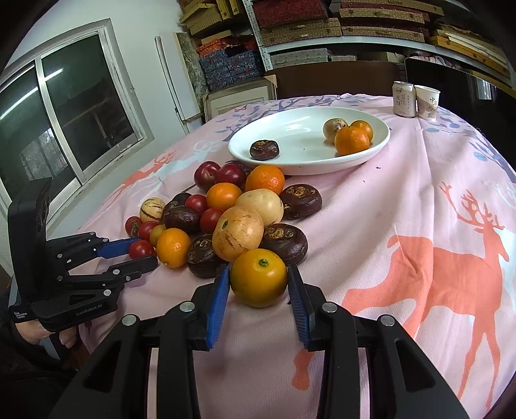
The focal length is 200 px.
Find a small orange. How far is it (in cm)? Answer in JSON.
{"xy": [259, 278], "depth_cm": 10.6}
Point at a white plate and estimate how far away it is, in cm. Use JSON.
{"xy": [296, 135], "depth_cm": 33.0}
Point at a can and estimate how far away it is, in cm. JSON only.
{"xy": [404, 98], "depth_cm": 31.4}
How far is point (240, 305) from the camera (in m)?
0.126
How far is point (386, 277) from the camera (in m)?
0.105
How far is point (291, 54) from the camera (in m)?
0.976
